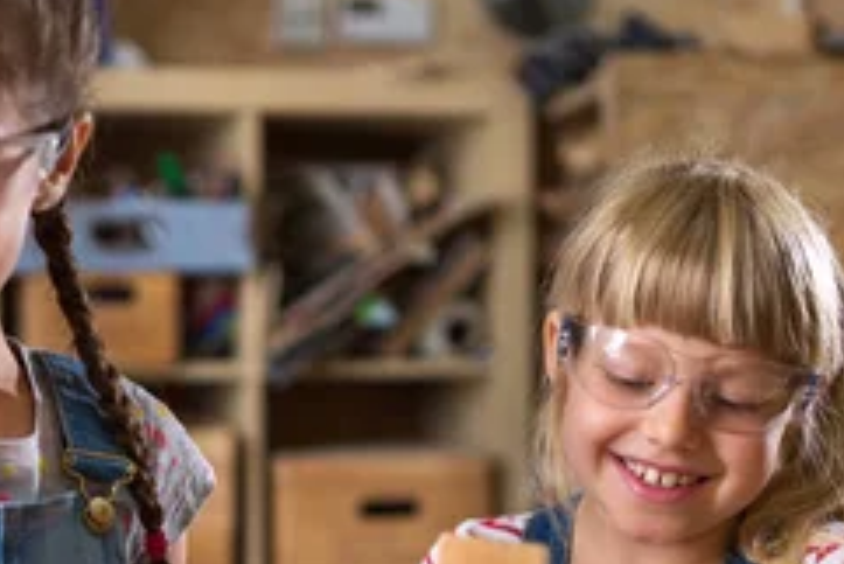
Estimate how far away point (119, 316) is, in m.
3.89
